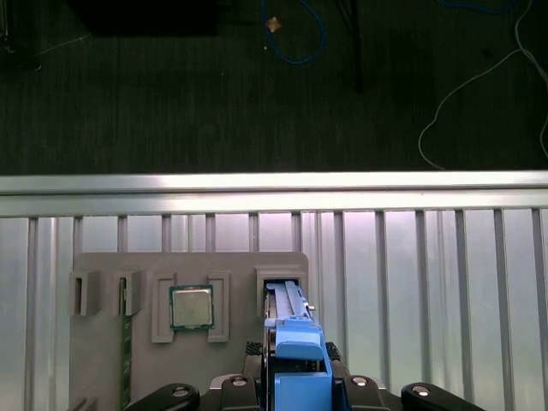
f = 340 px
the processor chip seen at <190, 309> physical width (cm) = 3.6
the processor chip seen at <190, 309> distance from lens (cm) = 28.4
